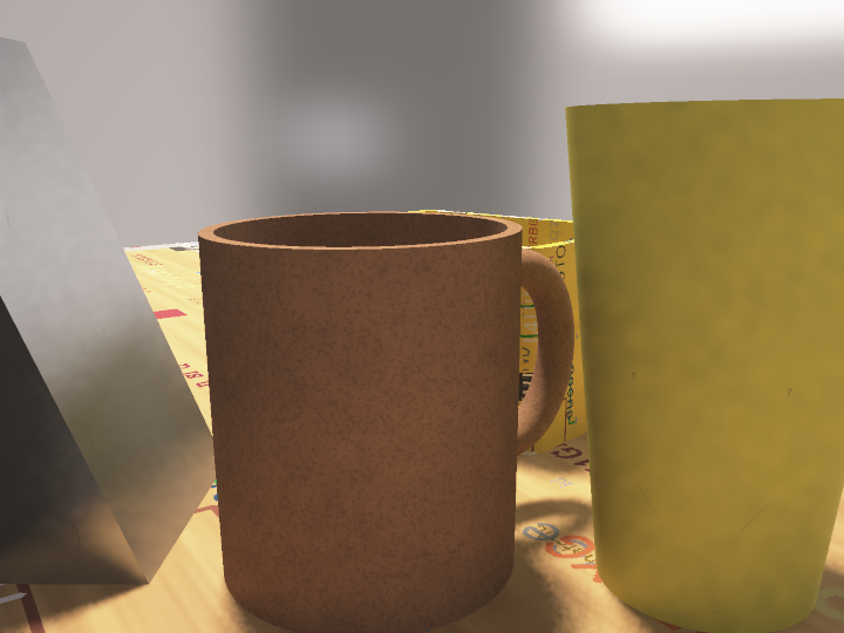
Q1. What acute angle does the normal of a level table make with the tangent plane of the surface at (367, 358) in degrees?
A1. 0

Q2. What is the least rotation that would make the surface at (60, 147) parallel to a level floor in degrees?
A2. 69

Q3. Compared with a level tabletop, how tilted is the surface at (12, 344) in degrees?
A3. 90

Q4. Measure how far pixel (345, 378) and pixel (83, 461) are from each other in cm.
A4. 7

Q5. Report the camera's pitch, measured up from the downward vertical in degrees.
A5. 77

